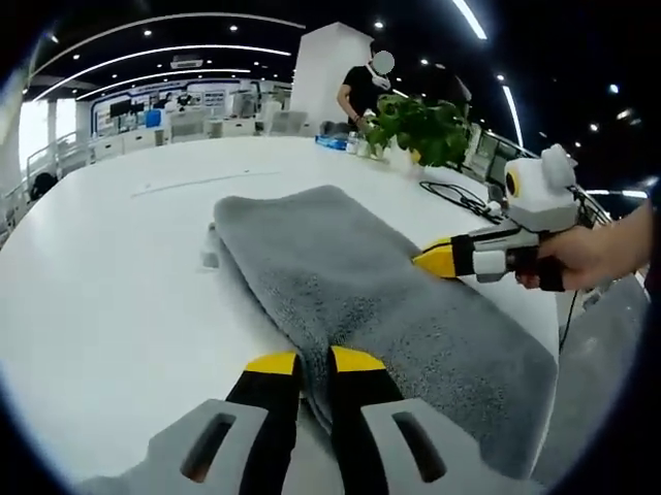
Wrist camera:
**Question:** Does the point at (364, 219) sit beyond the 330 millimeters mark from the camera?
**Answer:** No.

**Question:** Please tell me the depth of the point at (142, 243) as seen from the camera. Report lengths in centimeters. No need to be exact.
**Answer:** 17 centimeters.

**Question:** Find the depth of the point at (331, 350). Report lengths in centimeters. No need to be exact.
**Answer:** 11 centimeters.

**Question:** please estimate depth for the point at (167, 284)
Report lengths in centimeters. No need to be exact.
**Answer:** 14 centimeters.

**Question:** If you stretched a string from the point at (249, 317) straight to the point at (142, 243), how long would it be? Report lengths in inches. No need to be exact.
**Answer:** 6 inches.

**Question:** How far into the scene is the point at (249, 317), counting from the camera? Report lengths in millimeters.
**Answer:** 140 millimeters.

